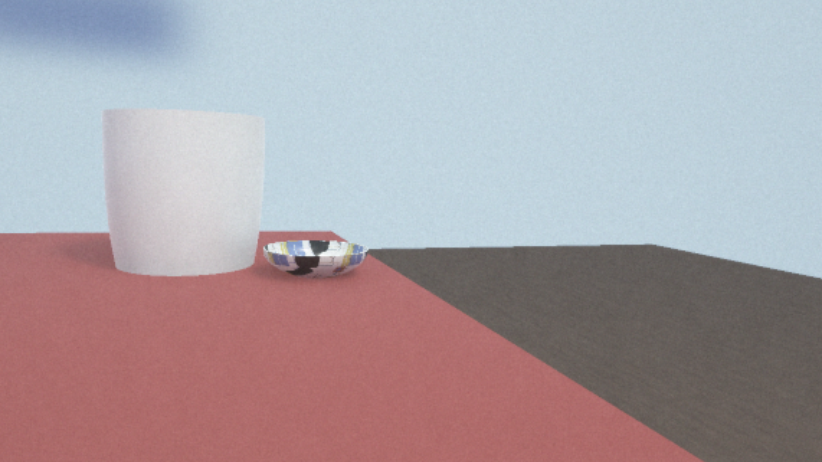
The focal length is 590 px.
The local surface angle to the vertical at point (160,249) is 8°.
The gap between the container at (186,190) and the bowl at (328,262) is 18 mm.
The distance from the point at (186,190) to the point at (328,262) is 129 mm.
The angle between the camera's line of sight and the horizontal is 7°.
